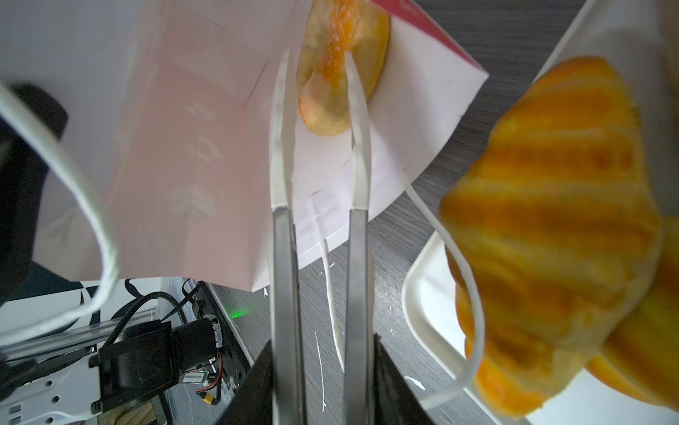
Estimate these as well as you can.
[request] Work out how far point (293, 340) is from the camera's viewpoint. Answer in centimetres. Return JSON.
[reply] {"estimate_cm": 7.6}
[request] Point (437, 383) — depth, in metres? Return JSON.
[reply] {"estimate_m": 0.175}
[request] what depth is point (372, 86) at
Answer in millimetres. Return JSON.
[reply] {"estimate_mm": 147}
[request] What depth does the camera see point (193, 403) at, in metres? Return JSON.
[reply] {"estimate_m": 0.497}
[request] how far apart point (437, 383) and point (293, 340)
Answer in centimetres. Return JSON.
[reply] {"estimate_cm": 15.8}
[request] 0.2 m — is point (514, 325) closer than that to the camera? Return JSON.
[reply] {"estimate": true}
